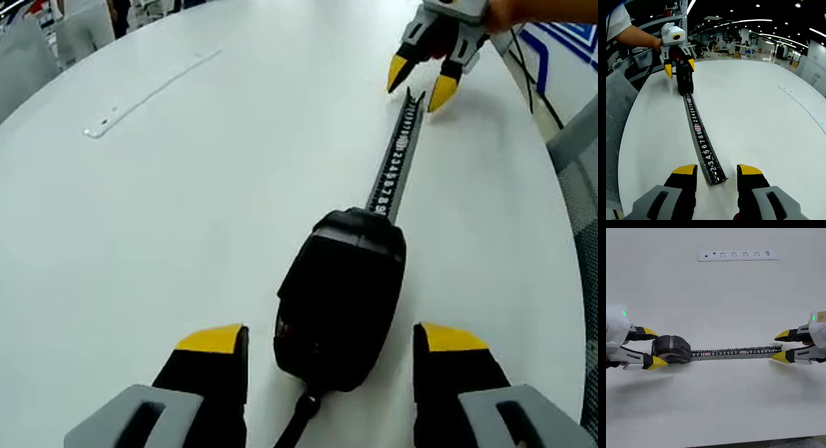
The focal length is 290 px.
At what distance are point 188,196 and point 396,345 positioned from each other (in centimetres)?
21.0

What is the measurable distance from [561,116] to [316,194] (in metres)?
2.67

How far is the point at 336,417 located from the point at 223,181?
8.39 inches

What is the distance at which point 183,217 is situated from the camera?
0.776 ft

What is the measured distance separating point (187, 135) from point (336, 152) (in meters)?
0.18

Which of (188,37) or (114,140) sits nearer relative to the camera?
(114,140)

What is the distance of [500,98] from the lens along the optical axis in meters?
0.36

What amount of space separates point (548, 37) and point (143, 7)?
18.723 feet

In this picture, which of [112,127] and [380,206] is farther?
[112,127]

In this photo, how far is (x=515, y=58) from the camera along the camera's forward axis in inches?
91.69

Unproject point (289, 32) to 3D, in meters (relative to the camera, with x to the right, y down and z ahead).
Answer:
(-0.038, -0.440, 0.560)

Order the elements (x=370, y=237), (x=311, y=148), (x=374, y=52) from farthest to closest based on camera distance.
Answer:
1. (x=374, y=52)
2. (x=311, y=148)
3. (x=370, y=237)

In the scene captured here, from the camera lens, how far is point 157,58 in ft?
1.68

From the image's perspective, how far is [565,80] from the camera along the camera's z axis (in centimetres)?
140.0

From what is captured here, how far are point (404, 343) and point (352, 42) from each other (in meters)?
0.56

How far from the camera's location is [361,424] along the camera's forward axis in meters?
0.13

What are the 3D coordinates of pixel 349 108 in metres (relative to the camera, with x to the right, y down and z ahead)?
(0.059, -0.142, 0.328)

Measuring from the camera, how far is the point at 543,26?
1558 mm

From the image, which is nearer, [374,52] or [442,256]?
[442,256]

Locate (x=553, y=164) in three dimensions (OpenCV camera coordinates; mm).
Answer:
(342, -74, 269)

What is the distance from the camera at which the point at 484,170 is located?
25.4 cm

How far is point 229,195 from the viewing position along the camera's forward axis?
25.0 cm

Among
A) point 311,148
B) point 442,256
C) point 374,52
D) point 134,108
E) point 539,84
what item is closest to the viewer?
point 442,256
